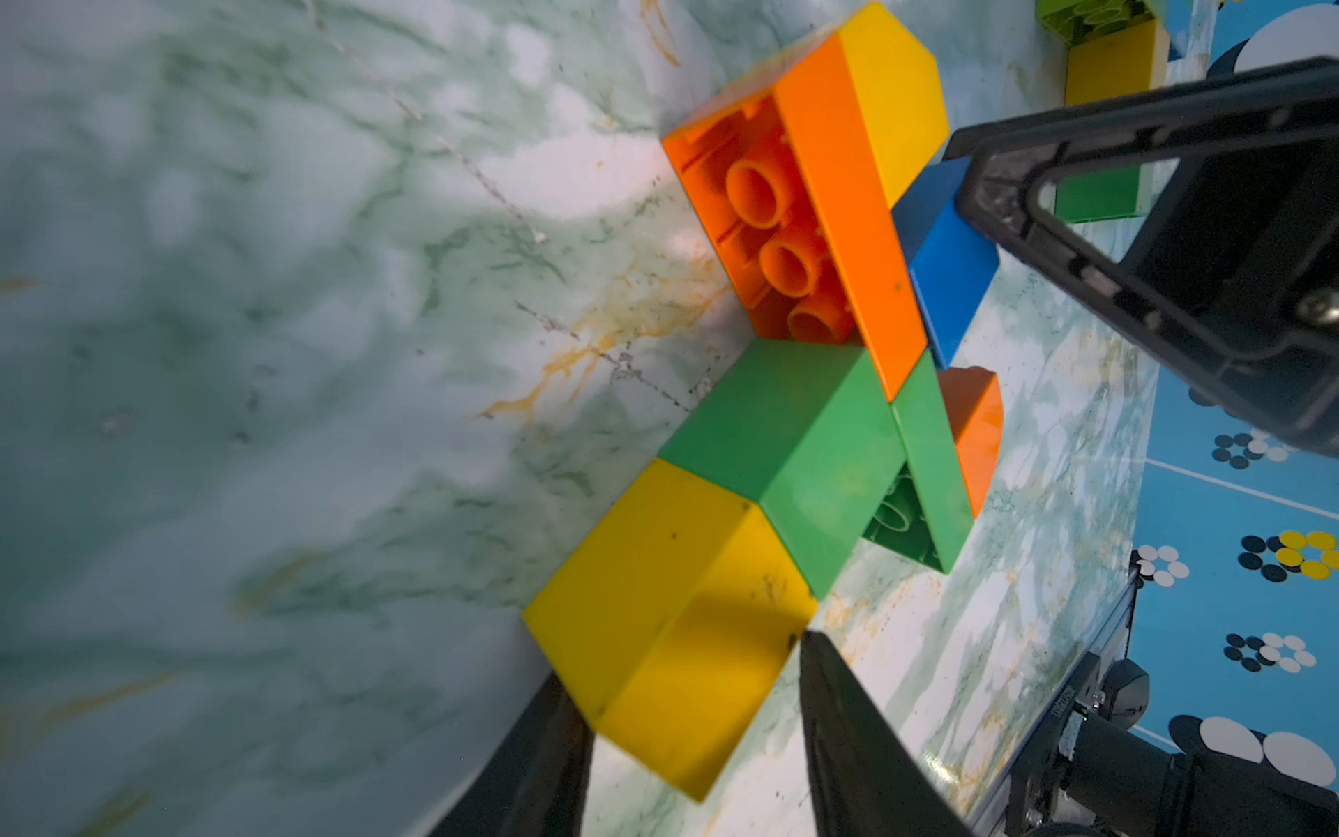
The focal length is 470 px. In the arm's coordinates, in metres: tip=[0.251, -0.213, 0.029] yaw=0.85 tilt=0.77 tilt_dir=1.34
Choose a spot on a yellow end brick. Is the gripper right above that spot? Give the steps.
Yellow end brick: at (653, 615)
Spot straight below the gripper: (690, 658)
Gap right in the picture ~ -0.016 m
Gap up in the picture ~ 0.019 m
Picture right, in the arm's axes = (cos(yaw), sin(yaw)) = (cos(0.85), sin(0.85)) = (0.660, 0.751)
Picture up, in the arm's axes = (-sin(yaw), cos(yaw)) = (-0.751, 0.660)
Move = gap right * picture right + gap up * picture up = -0.016 * (0.660, 0.751) + 0.019 * (-0.751, 0.660) = (-0.025, 0.001) m
Target = tip + move = (0.251, -0.213) + (-0.025, 0.001) = (0.226, -0.212) m
Length of the move = sqrt((-0.025)**2 + 0.001**2) = 0.025 m
Lined up (within 0.02 m)? 0.025 >= 0.02, so no
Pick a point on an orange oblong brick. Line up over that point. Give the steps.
Orange oblong brick: at (842, 217)
Spot straight below the gripper: (690, 658)
Gap right in the picture ~ 0.022 m
Gap up in the picture ~ 0.082 m
Picture right, in the arm's axes = (cos(yaw), sin(yaw)) = (cos(0.85), sin(0.85)) = (0.660, 0.751)
Picture up, in the arm's axes = (-sin(yaw), cos(yaw)) = (-0.751, 0.660)
Move = gap right * picture right + gap up * picture up = 0.022 * (0.660, 0.751) + 0.082 * (-0.751, 0.660) = (-0.047, 0.071) m
Target = tip + move = (0.251, -0.213) + (-0.047, 0.071) = (0.204, -0.142) m
Length of the move = sqrt((-0.047)**2 + 0.071**2) = 0.085 m
Lined up before the move (within 0.02 m)? 0.085 >= 0.02, so no
